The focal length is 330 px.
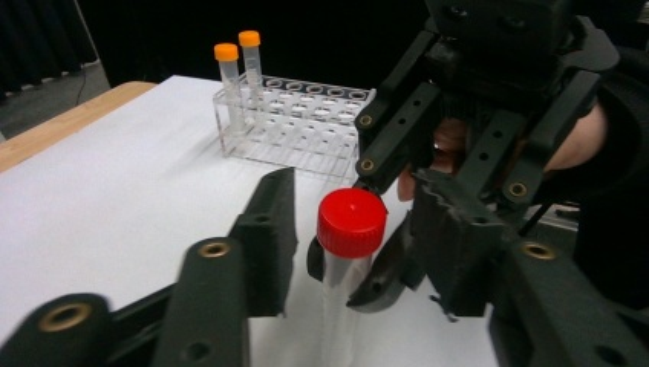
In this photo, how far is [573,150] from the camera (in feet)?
0.52

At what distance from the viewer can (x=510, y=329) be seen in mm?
66

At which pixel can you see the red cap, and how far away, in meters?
[352, 222], 0.096 meters

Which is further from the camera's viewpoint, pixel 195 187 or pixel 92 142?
pixel 92 142

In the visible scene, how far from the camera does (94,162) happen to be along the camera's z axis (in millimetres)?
362

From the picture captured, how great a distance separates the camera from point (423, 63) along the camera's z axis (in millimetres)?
146

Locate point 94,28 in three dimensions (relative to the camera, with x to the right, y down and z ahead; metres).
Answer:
(-0.821, -0.557, 1.179)

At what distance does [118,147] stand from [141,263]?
192 millimetres

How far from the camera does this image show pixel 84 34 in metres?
2.11

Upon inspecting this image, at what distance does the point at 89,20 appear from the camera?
1160 millimetres

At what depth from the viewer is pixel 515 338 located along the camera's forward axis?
0.06 metres

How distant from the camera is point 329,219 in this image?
0.10 metres

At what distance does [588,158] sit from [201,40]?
1.21 metres

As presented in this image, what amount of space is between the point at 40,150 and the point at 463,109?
0.49m

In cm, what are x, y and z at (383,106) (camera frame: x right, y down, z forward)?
(2.6, -3.4, 14.4)

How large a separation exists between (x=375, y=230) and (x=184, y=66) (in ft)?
4.57

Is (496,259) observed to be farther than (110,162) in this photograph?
No

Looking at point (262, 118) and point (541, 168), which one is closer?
point (541, 168)
